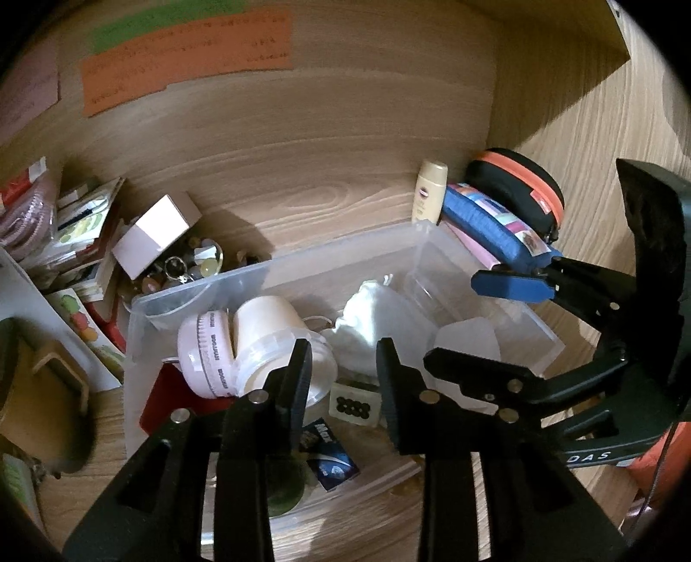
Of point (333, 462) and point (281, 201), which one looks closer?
point (333, 462)

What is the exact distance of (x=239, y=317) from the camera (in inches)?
6.67

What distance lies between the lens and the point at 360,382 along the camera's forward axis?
0.166 meters

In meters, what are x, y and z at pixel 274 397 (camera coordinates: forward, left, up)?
(0.080, 0.023, -0.039)

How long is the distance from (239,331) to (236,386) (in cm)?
3.6

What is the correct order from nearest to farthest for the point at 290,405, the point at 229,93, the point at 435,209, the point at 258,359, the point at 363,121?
the point at 290,405 → the point at 258,359 → the point at 229,93 → the point at 363,121 → the point at 435,209

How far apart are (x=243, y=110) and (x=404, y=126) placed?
0.621 ft

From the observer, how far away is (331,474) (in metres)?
0.135

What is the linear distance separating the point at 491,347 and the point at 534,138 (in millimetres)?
322

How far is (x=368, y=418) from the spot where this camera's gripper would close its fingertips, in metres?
0.059

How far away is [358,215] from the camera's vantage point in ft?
1.112

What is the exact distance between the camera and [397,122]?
276mm

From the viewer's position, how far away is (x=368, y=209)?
1.116 ft

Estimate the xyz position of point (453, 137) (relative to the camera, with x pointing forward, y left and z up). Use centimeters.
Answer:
(32.1, -15.6, 20.5)

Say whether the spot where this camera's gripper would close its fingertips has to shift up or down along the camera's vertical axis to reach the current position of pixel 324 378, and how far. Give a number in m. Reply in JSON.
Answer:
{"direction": "down", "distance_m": 0.029}

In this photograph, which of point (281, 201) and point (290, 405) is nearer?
point (290, 405)

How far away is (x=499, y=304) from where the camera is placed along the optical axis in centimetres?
17.3

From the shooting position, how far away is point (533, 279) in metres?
0.137

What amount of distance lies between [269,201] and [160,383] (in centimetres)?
20.9

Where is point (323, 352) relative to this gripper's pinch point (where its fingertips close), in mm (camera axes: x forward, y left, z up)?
(25, 13, -9)

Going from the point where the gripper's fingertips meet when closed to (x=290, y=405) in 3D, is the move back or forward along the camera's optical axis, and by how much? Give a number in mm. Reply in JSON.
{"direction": "back", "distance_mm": 55}

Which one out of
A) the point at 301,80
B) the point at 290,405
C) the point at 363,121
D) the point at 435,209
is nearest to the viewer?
the point at 290,405

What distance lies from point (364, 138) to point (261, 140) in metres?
0.117

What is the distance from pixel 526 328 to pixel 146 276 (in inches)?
11.68

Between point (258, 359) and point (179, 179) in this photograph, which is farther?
point (179, 179)

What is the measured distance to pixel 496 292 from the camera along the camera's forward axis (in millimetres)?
159

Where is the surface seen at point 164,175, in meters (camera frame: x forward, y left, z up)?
(0.197, 0.173, 0.099)
